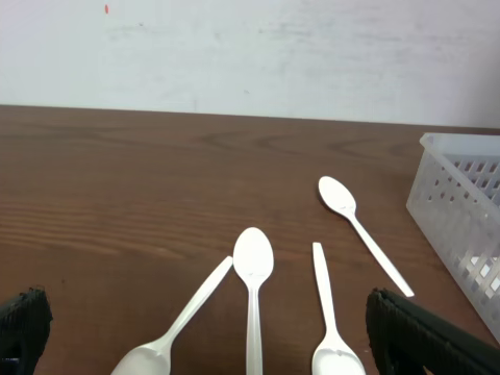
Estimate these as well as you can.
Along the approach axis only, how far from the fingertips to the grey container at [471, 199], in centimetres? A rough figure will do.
18 cm ahead.
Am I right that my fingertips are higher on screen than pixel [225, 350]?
Yes.
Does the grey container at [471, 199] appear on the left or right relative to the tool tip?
Confirmed: right.
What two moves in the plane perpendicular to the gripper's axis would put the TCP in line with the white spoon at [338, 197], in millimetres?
You'd move 156 mm to the right and 111 mm down.
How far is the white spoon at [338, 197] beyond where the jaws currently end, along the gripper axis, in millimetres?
279 mm forward.
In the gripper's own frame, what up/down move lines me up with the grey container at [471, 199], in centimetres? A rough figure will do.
The gripper should go 6 cm down.
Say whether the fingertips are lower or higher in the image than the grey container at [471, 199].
In the image, the fingertips appear lower than the grey container at [471, 199].
